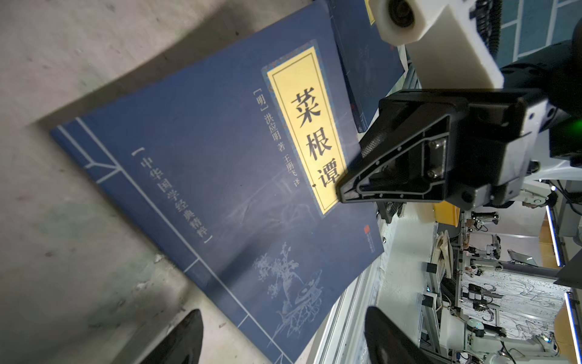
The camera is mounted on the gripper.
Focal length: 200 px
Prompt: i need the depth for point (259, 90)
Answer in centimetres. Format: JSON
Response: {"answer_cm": 10.0}

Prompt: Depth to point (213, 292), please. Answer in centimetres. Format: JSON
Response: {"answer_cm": 10.7}

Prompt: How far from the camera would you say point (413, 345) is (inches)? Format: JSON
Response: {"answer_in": 2.6}

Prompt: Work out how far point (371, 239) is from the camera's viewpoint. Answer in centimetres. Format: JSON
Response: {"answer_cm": 17.4}

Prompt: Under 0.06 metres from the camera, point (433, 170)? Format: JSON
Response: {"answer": false}

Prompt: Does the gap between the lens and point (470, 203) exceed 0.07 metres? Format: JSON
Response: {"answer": true}

